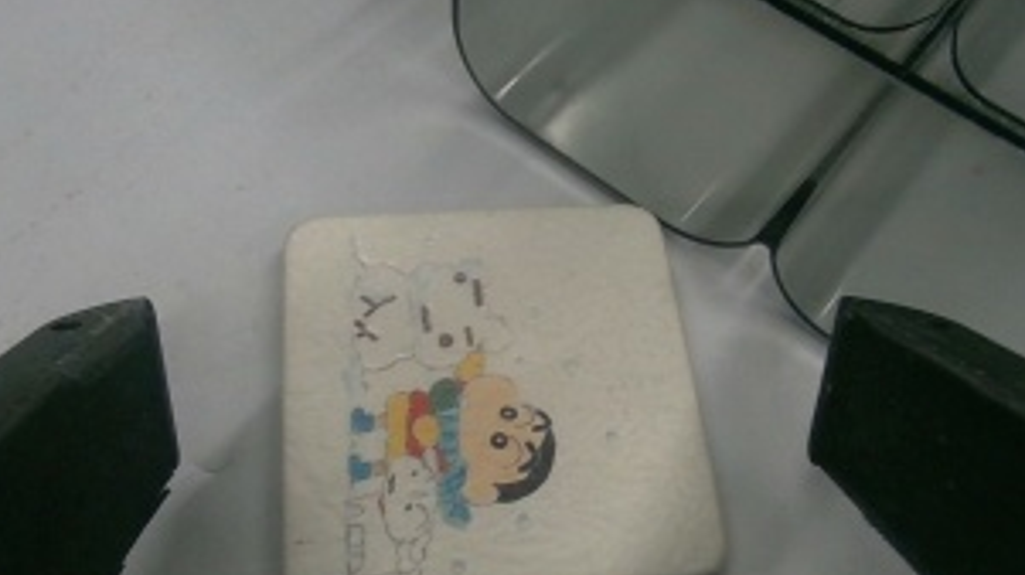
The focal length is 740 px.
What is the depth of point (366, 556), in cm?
9.6
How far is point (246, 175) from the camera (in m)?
0.12
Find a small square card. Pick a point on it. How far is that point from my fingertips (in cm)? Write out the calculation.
Where the fingertips would meet: pixel (489, 349), depth ≈ 10.8 cm
Small square card: pixel (498, 471), depth ≈ 10.1 cm
Forward = object depth - fingertip depth = 10.1 - 10.8 = -0.7 cm
Right of the fingertips ≈ 0.1 cm
Down from the fingertips ≈ 1.7 cm
Straight-line distance = √(forward² + right² + down²) = √((-0.7)² + 0.1² + 1.7²) = 1.8 cm
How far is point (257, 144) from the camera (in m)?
0.12
